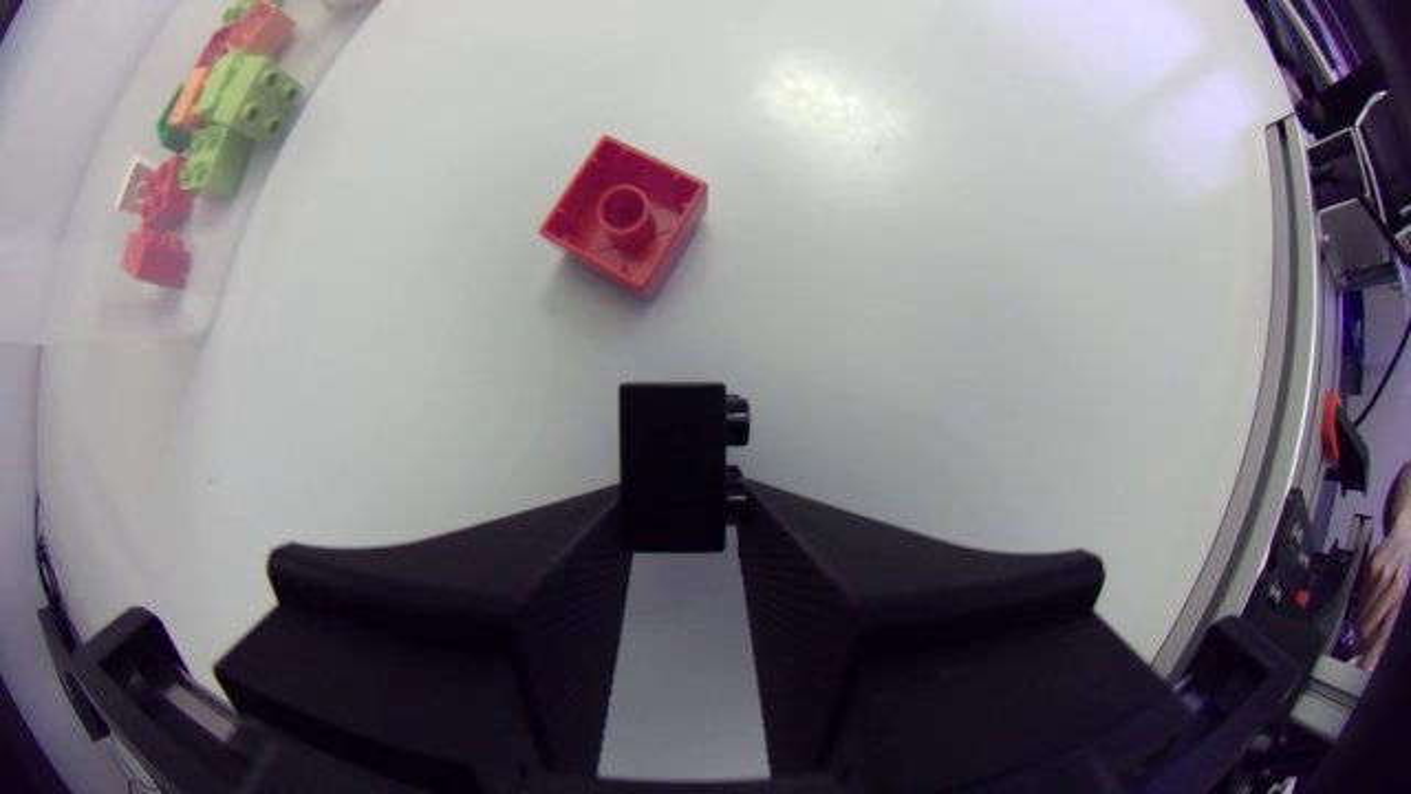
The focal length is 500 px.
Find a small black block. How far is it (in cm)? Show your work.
Location: (673, 444)
Edge pixels: (674, 384), (674, 552)
Size in pixels = 552 - 384 = 168 px
Real size ~ 3.3 cm
Depth = focal length * real size / size in pixels = 500 * 3.3 / 168 = 9.8 cm
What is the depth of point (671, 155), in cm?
14.3
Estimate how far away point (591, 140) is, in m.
0.145
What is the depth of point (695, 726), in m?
0.133
